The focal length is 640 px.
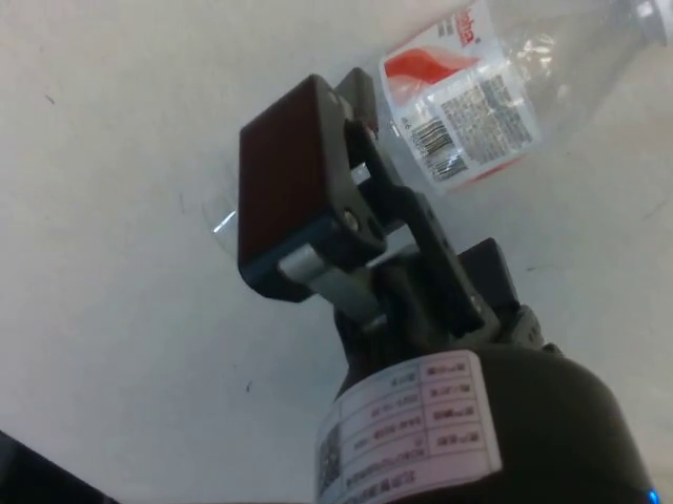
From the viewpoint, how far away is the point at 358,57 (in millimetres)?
300

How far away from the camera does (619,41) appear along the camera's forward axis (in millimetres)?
246

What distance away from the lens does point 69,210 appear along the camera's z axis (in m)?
0.374

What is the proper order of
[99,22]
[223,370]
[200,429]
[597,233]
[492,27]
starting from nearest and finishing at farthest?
[492,27] < [99,22] < [597,233] < [223,370] < [200,429]

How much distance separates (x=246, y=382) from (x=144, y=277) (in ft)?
0.391

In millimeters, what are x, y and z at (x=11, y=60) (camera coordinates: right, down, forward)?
(-158, -98, 312)

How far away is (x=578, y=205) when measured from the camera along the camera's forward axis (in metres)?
0.349

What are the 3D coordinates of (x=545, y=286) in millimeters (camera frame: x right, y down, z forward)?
(126, 14, 391)

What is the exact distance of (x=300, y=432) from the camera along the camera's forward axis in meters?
0.517

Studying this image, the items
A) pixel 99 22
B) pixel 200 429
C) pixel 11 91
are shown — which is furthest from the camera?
pixel 200 429

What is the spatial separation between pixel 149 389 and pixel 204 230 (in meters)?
0.172

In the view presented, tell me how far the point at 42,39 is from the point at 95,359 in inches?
9.61

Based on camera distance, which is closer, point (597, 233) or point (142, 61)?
point (142, 61)

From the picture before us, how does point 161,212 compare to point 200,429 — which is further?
point 200,429

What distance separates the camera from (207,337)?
44.5cm

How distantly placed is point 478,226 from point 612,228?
0.073 metres

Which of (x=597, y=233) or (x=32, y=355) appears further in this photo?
(x=32, y=355)

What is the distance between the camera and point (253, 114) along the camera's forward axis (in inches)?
12.75

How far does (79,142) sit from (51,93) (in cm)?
2.8

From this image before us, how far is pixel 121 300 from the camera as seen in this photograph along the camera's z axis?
1.391 feet

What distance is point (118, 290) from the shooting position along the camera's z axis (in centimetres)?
41.7

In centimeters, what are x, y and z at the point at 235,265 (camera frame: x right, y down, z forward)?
(-6.4, 0.1, 39.5)

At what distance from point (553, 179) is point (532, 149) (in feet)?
0.282
